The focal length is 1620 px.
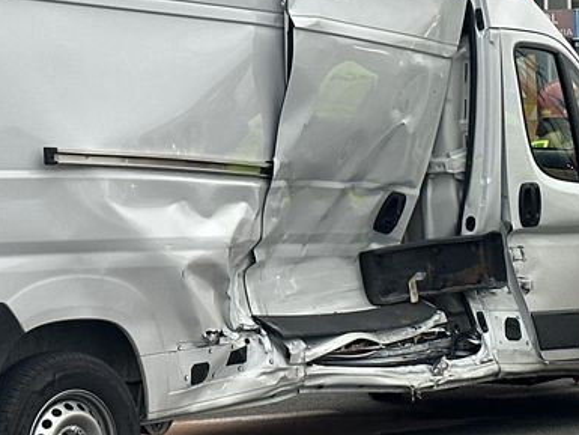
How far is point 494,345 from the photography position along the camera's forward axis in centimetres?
856

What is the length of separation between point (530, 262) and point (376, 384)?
1.26m

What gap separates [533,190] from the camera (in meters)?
8.68

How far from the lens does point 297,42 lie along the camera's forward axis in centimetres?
759

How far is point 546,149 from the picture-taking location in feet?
29.1

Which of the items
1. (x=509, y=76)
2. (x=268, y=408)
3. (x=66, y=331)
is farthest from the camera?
(x=268, y=408)

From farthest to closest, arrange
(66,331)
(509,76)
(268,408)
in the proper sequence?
(268,408), (509,76), (66,331)

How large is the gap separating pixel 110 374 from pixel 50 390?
0.30m

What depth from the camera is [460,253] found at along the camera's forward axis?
27.9ft

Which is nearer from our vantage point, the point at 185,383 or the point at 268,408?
the point at 185,383

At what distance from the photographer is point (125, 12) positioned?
22.6 ft

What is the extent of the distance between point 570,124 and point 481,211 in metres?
0.91

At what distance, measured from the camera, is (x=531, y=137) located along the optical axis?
8748mm

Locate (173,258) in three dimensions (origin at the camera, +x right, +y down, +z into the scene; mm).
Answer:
(-501, 176, 7017)

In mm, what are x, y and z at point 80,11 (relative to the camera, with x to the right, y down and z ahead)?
(-870, -858, 6700)

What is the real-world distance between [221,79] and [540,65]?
2320 mm

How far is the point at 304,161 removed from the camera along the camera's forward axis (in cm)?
772

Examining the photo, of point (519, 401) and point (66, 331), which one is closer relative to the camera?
point (66, 331)

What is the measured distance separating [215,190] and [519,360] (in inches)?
86.9

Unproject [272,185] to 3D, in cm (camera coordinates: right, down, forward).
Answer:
(-8, -15, 758)

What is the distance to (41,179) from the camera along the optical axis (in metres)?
6.48

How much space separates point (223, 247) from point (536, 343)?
2.18m

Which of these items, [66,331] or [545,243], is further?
[545,243]
